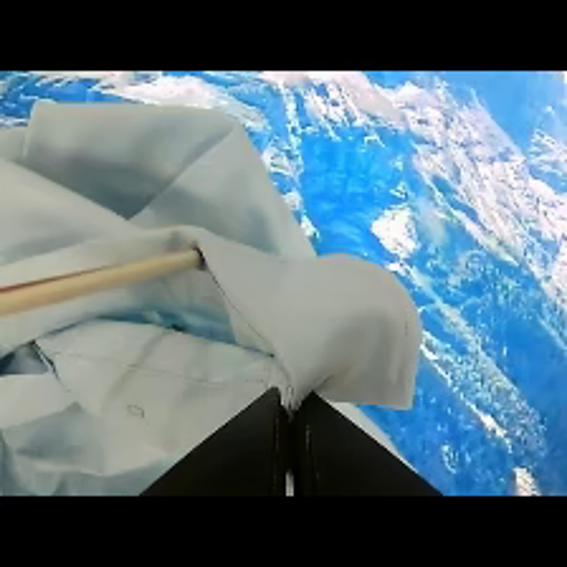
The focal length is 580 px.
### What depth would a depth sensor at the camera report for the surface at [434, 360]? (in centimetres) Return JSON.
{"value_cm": 50.8}

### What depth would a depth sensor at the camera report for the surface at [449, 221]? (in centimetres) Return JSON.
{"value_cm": 50.6}

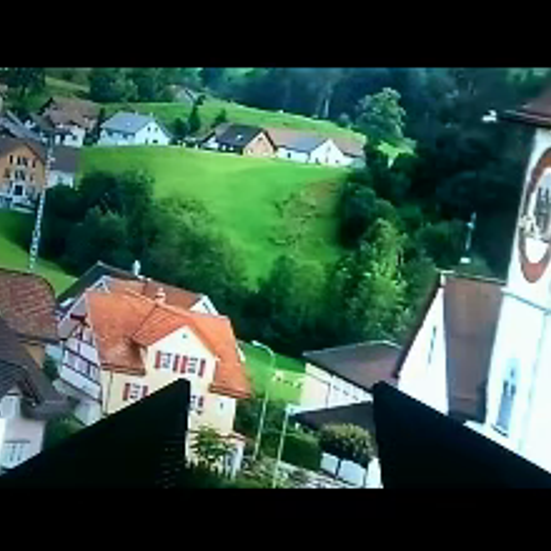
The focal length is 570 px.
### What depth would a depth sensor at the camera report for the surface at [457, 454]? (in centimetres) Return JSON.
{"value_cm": 11.5}

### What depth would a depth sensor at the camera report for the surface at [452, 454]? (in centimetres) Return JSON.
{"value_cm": 11.6}

